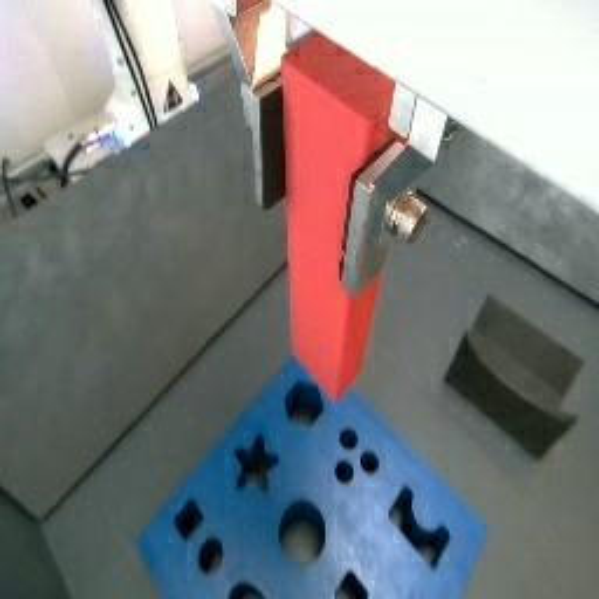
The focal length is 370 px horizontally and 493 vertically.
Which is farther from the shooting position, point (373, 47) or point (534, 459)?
point (534, 459)

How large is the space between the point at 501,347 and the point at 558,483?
13.1 centimetres

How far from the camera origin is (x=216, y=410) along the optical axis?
445 mm

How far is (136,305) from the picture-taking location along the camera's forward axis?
43.6 cm

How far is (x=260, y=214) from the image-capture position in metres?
0.529

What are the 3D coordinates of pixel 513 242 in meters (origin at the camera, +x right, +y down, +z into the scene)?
(0.343, -0.070, 0.563)

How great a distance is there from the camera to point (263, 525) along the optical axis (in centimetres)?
33.4

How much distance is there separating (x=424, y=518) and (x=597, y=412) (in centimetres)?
27.2

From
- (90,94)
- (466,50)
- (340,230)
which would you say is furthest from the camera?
(90,94)

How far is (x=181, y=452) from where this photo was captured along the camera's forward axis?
0.419m

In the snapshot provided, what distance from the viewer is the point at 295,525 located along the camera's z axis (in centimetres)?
37.8

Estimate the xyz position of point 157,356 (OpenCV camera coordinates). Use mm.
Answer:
(-165, 50, 449)

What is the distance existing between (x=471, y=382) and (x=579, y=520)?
0.143 m

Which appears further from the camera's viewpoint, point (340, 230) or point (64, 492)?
point (64, 492)

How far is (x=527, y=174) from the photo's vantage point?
556 millimetres

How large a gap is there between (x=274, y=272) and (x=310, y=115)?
0.415 m

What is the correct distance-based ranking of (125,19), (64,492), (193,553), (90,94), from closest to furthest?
1. (193,553)
2. (64,492)
3. (125,19)
4. (90,94)

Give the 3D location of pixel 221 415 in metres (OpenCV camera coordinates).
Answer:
(-0.086, 0.102, 0.442)

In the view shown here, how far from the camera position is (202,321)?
48.1 centimetres

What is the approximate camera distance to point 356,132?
11.8 cm

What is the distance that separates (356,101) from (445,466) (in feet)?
1.243

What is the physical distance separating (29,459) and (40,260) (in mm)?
155
